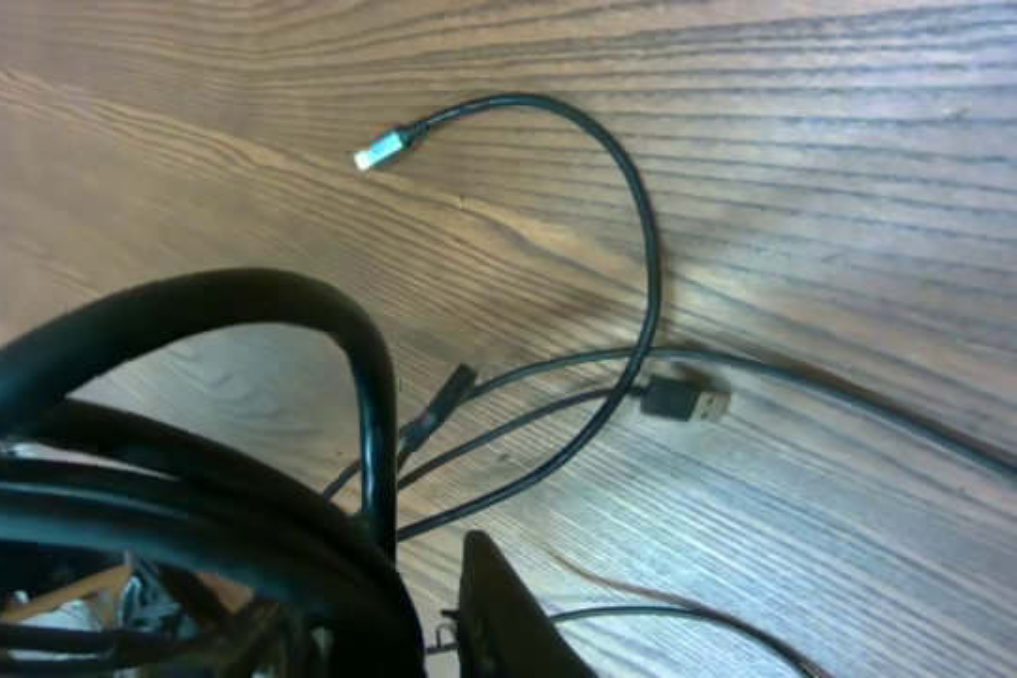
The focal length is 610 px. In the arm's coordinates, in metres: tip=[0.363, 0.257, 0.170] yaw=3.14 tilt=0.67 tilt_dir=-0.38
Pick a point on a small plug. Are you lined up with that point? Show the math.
Small plug: at (675, 402)
Where the gripper would land if it went straight down: (702, 355)
Gap right in the picture ~ -0.007 m
Gap up in the picture ~ -0.019 m
Picture right, in the arm's axes = (cos(yaw), sin(yaw)) = (cos(3.14), sin(3.14)) = (-1.000, 0.002)
Picture up, in the arm's axes = (-sin(yaw), cos(yaw)) = (-0.002, -1.000)
Move = gap right * picture right + gap up * picture up = -0.007 * (-1.000, 0.002) + (-0.019) * (-0.002, -1.000) = (0.007, 0.019) m
Target = tip + move = (0.363, 0.257) + (0.007, 0.019) = (0.370, 0.276) m
Length of the move = sqrt(0.007**2 + 0.019**2) = 0.02025 m
Lined up (within 0.02 m)? 0.02025 >= 0.02, so no
